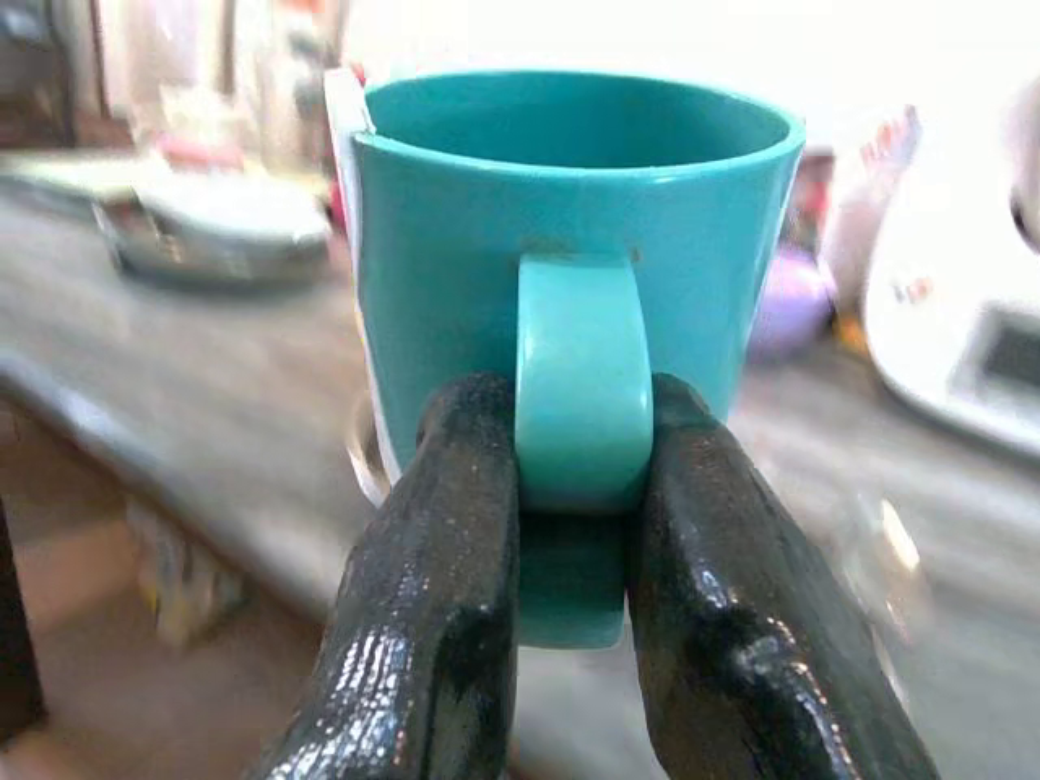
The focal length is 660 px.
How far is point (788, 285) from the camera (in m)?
0.548
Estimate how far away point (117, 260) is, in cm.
58.0
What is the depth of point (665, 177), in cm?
8.5
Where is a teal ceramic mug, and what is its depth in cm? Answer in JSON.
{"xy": [569, 228], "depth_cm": 8.6}
